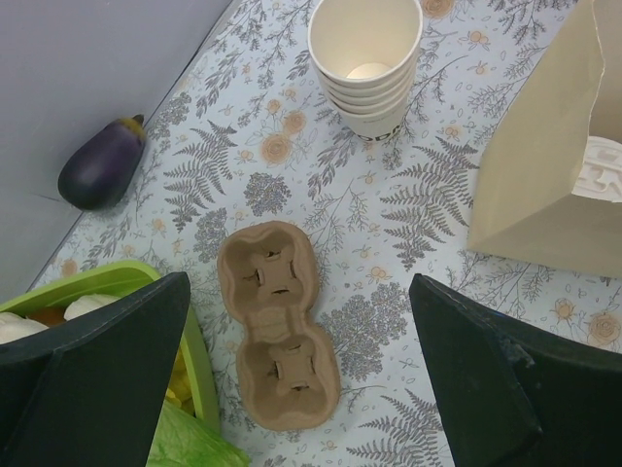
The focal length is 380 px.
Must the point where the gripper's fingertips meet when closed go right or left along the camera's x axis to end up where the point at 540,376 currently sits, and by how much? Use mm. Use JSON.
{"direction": "right", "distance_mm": 45}

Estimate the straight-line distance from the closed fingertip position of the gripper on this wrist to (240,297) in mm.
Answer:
286

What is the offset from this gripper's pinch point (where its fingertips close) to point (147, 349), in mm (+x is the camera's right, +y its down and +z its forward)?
(-45, 15, -38)

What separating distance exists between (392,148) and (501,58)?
157mm

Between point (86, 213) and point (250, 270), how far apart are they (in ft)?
0.969

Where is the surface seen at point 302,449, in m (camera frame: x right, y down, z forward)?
(-0.001, 0.246, 0.439)

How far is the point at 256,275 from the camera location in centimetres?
44.9

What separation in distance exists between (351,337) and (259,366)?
0.109 m

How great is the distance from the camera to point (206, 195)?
20.09 inches

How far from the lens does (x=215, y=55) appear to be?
1.746ft

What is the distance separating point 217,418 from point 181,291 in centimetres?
35.0

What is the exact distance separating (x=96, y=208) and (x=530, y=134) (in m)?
0.503

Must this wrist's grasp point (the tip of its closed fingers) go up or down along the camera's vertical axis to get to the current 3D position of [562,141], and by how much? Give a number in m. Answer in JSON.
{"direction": "up", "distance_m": 0.064}

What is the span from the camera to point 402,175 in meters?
0.445

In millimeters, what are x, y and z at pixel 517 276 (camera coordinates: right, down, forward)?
(227, 42, 402)

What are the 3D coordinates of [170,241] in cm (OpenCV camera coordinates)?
(-18.0, 0.6, 51.6)

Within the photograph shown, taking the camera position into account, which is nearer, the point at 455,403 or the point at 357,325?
the point at 455,403

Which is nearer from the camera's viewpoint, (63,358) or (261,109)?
(63,358)

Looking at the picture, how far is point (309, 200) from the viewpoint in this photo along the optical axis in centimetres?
47.2

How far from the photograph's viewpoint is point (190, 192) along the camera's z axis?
1.697ft

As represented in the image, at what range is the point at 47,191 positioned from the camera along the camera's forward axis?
1.683 ft

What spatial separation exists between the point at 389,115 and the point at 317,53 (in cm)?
9.8

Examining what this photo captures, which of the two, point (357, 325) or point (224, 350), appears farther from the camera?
point (224, 350)

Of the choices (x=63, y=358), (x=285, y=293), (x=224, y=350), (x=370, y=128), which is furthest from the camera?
(x=224, y=350)

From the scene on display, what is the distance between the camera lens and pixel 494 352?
8.6cm

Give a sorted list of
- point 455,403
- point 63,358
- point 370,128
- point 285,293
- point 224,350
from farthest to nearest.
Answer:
point 224,350
point 285,293
point 370,128
point 455,403
point 63,358

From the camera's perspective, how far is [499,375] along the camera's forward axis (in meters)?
0.084
